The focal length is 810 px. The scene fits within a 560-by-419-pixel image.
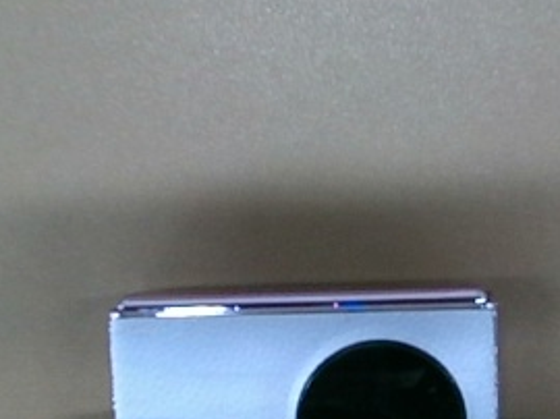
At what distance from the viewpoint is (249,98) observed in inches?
6.42

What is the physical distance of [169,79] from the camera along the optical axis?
164 millimetres

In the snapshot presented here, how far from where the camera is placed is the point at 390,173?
162mm

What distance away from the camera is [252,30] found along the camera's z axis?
161mm

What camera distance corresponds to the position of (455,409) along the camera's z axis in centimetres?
13.7

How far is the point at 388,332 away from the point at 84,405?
7.3 centimetres

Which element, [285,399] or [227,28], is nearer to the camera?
[285,399]

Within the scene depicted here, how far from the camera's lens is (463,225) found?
161 millimetres

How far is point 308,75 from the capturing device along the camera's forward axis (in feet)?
0.529

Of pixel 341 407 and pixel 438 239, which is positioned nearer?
pixel 341 407

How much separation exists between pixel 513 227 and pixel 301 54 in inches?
2.17

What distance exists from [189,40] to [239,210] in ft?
0.118

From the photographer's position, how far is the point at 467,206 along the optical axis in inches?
6.32

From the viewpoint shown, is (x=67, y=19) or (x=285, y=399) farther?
(x=67, y=19)

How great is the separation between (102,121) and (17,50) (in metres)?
0.023

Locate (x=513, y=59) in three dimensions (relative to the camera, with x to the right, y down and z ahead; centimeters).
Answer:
(4.7, -3.0, 15.6)

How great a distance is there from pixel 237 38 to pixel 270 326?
2.33 inches

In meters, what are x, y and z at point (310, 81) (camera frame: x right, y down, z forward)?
(0.006, -0.026, 0.161)

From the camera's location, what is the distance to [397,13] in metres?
0.158

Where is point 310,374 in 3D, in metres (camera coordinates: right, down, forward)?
(0.005, 0.028, 0.139)

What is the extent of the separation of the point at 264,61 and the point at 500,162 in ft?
0.170
